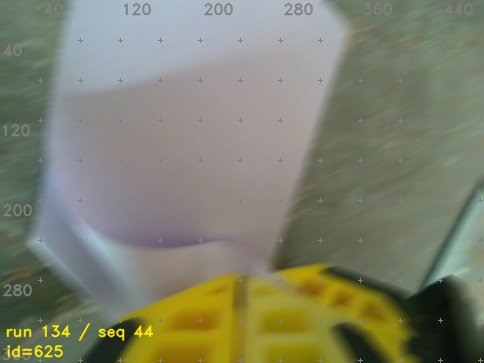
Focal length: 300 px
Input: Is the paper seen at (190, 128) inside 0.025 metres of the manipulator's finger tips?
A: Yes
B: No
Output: B
